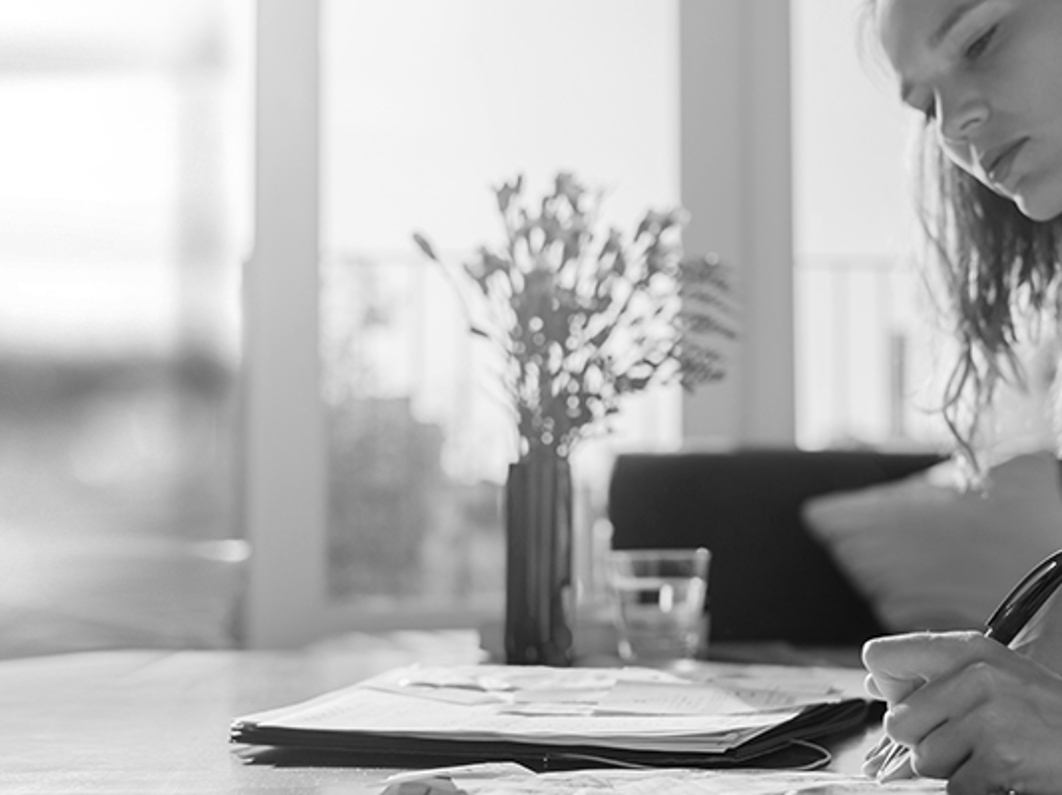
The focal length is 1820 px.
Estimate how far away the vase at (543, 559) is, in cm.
165.3
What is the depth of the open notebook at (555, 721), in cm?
102.1
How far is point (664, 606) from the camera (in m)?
1.64
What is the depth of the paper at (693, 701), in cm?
112.2
